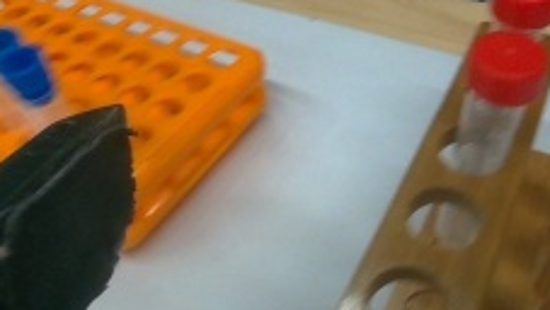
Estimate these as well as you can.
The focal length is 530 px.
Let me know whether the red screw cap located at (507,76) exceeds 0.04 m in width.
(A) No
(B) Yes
(A)
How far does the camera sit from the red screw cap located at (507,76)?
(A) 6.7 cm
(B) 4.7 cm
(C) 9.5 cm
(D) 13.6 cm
(D)
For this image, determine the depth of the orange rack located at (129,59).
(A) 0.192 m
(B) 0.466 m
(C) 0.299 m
(C)
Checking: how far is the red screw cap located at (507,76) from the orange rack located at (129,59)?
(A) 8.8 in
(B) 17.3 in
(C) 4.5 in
(A)
